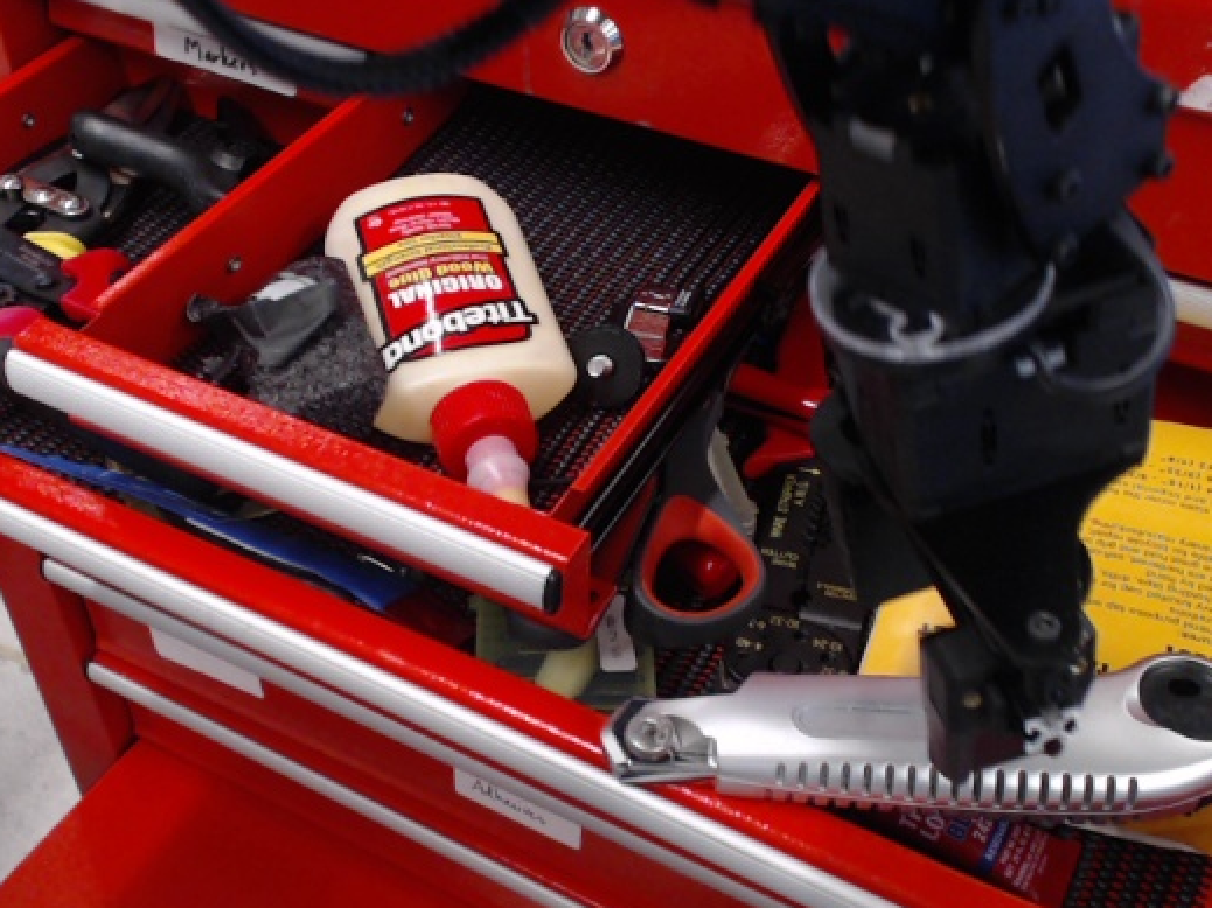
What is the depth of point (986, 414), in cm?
24.2
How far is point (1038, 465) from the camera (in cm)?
25.5
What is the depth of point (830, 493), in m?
0.312
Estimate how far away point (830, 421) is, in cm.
29.9
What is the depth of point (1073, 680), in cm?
26.1
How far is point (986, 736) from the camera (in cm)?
28.6
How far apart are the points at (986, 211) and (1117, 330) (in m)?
0.040
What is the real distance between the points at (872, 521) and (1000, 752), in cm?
5.9
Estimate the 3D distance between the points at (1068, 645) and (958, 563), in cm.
2.5
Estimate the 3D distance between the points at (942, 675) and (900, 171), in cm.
9.5
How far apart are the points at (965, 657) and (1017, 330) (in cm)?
6.3
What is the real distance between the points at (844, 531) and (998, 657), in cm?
7.3
